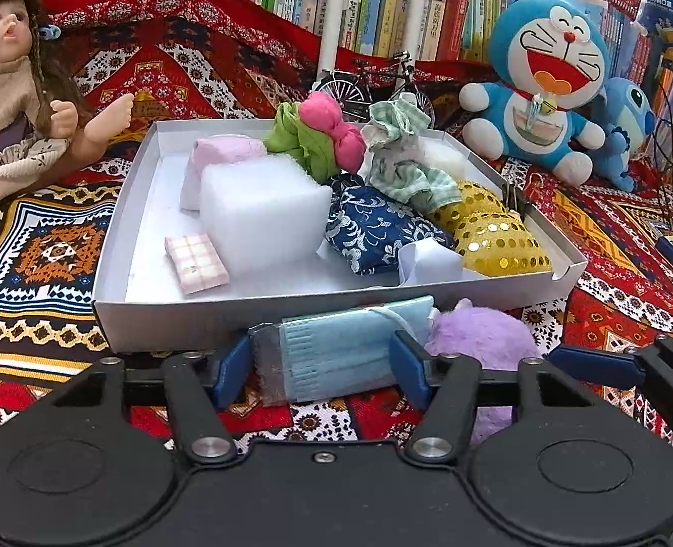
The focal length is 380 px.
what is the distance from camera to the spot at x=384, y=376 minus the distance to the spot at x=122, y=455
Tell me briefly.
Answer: It's 11.1 centimetres deeper.
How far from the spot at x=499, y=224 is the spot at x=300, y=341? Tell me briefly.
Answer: 15.6 centimetres
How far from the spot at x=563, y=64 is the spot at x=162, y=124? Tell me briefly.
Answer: Best guess: 45.0 centimetres.
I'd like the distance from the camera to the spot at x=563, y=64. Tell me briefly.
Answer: Somewhere near 34.4 centimetres.
